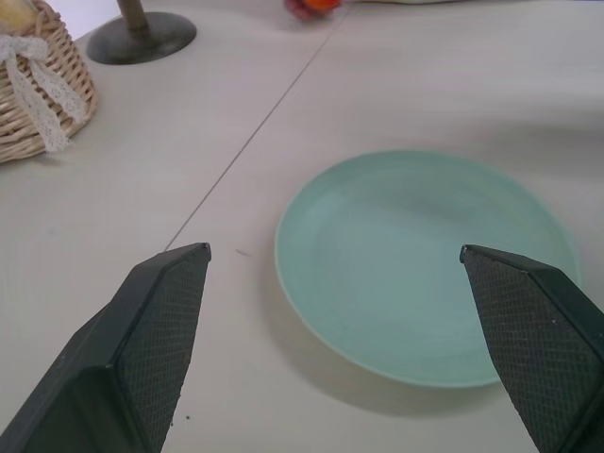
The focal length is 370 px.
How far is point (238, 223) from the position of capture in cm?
30.2

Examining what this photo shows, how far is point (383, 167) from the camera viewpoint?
0.312 meters

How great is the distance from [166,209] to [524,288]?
0.296 m

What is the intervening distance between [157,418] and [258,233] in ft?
0.747

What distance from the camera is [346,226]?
0.284 meters

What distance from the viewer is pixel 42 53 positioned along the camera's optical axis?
0.343 metres

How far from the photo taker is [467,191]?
29.7 centimetres

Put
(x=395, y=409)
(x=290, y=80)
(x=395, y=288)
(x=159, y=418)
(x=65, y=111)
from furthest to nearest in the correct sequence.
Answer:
(x=290, y=80) > (x=65, y=111) > (x=395, y=288) > (x=395, y=409) > (x=159, y=418)

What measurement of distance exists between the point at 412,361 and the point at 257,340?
0.308ft

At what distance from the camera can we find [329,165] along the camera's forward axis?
342 mm

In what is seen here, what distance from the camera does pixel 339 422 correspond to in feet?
0.642

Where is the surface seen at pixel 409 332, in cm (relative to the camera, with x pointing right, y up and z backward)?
(6.4, -6.4, -22.5)

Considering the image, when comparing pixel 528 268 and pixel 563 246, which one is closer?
pixel 528 268

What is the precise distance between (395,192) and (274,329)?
147 mm

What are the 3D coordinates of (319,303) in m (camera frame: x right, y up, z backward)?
(0.011, -0.049, -0.240)

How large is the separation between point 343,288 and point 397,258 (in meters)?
0.047

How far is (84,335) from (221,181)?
286 mm

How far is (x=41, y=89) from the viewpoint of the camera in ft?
1.180

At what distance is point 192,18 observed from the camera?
618 millimetres

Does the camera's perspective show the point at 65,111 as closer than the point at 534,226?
No

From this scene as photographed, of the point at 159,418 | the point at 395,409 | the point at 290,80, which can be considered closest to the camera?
the point at 159,418

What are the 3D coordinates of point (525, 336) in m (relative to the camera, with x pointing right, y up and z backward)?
(0.045, -0.022, -0.075)

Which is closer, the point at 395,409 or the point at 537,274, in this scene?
the point at 537,274
